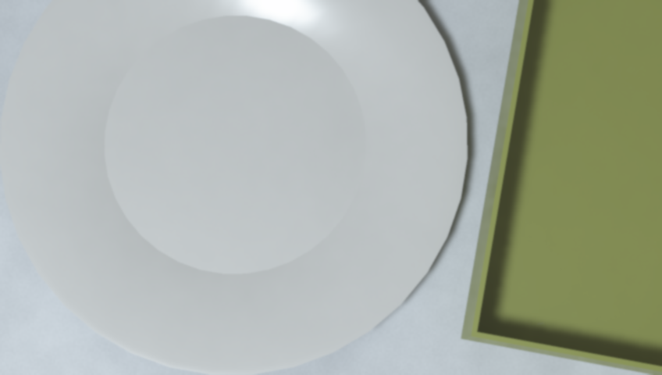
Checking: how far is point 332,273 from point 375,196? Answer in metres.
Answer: 0.038
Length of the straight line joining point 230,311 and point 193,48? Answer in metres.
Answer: 0.117
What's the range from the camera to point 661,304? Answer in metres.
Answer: 0.581
